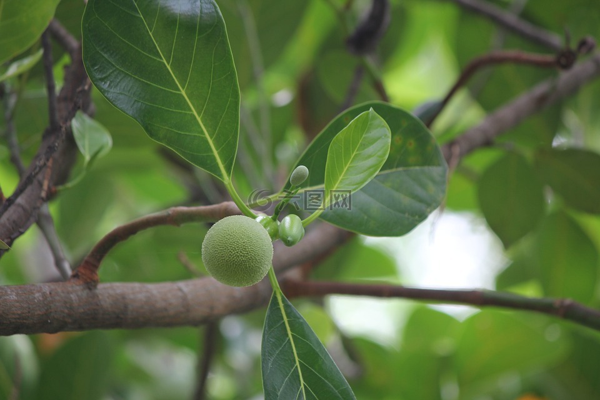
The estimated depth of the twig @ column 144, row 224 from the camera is 48.3 centimetres.
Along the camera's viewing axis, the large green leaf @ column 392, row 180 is 57.7 centimetres out.
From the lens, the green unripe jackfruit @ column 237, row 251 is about 44.1 centimetres away.
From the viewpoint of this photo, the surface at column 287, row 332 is 50.7 centimetres away.
